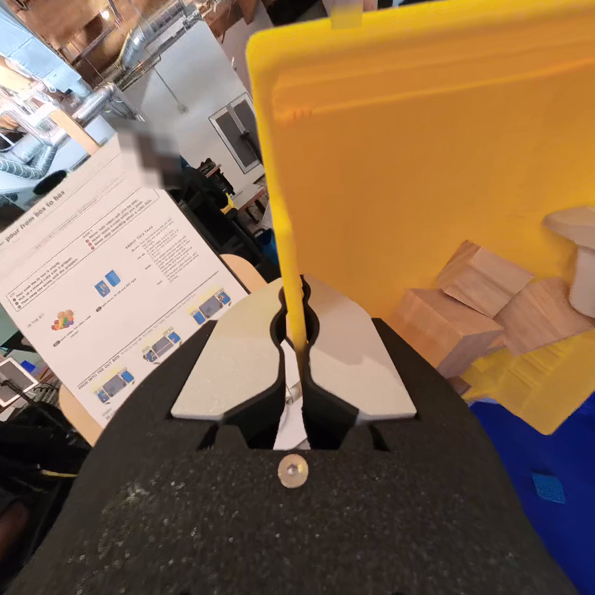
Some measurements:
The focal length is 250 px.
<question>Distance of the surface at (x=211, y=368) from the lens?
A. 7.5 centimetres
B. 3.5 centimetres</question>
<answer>A</answer>
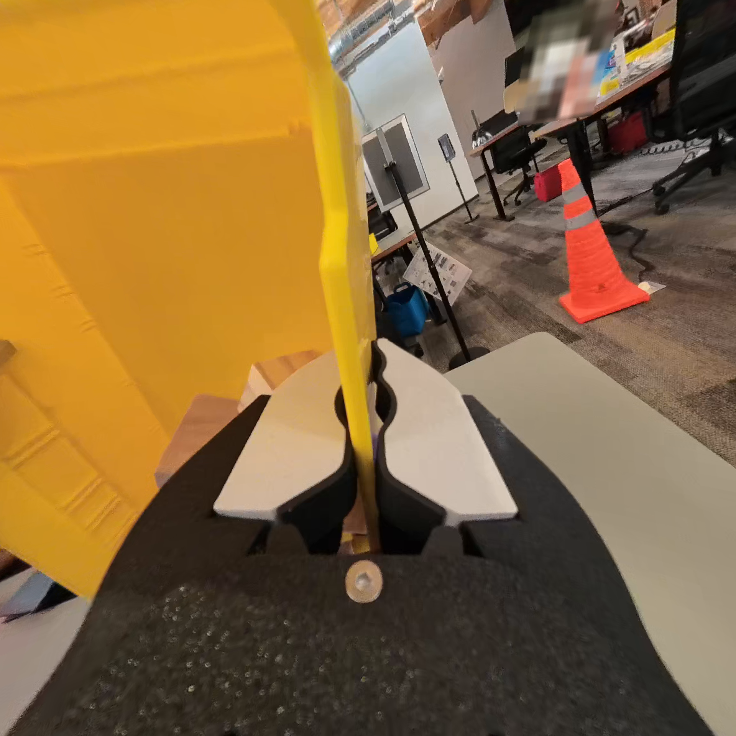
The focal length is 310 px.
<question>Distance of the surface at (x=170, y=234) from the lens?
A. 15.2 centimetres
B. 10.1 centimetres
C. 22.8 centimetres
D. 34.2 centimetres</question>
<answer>A</answer>
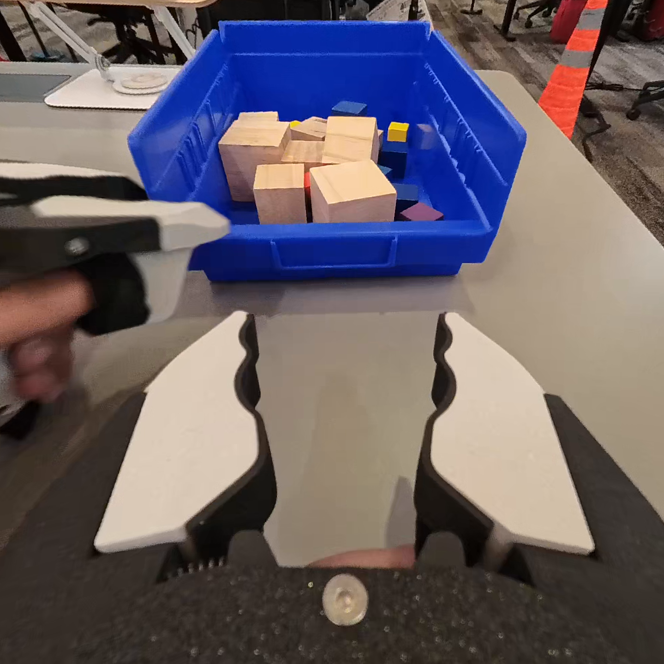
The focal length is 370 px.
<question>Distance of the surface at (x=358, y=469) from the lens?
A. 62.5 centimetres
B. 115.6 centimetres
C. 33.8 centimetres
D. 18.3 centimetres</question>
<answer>D</answer>
